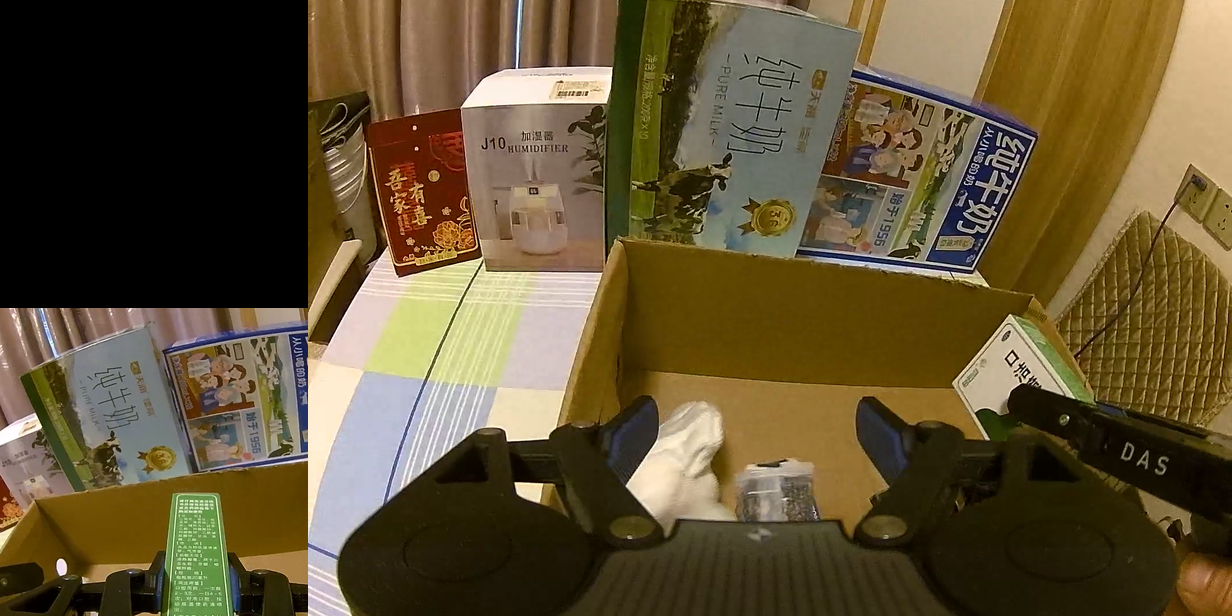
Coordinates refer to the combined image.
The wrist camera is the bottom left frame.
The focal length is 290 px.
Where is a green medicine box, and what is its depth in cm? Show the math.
Location: (197, 562)
Opposite edges: (164, 564), (229, 568)
Apparent size = sqrt((229 - 164)^2 + (568 - 564)^2) = 65 px
Physical size: about 2.7 cm
Depth = focal length * physical size / apparent size = 290 * 2.7 / 65 = 12.0 cm
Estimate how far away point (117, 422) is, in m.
0.409
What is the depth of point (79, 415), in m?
0.394
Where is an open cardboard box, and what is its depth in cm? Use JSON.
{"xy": [104, 520], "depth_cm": 33.0}
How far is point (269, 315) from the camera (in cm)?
60.3
